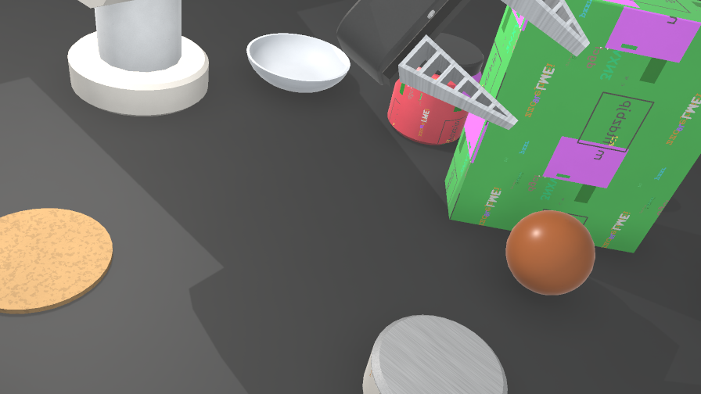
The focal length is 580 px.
is the camera less than 18 centimeters away from the spot at column 547, row 102 No
Along the camera's optical axis, how much farther is the bowl located at column 297, row 62 than the ball located at column 550, row 252? Use centimeters. Round it. Answer in a sentence. Seen from the camera, the bowl located at column 297, row 62 lies further off than the ball located at column 550, row 252 by about 27 centimeters.
Compare the depth of the spot at column 138, row 93 and the spot at column 516, row 130; which is closer to the camera? Answer in a sentence. Of the two, the spot at column 138, row 93 and the spot at column 516, row 130, the one nearest the camera is the spot at column 516, row 130.
Estimate the distance from the camera to the spot at column 499, row 217. Use centimeters. Round it. Answer in a sentence. The photo places the spot at column 499, row 217 at a depth of 52 centimeters.
I want to know how far the spot at column 117, row 343 is from the camera. Use centimeters. Round it. Answer in a sentence. Along the camera's viewing axis, the spot at column 117, row 343 is 36 centimeters out.
What's the distance from my viewpoint to the spot at column 476, row 392? Use centimeters. Round it. Answer in a sentence. From where the picture was taken, the spot at column 476, row 392 is about 34 centimeters away.
Guess how far the spot at column 683, row 279 is from the lens. Use centimeters. Round it. Answer in a sentence. Along the camera's viewing axis, the spot at column 683, row 279 is 52 centimeters out.
distance from the bowl located at column 297, row 62 to the ball located at column 550, row 252? Use centimeters. Round it. Answer in a sentence. The vector from the bowl located at column 297, row 62 to the ball located at column 550, row 252 has a length of 40 centimeters.
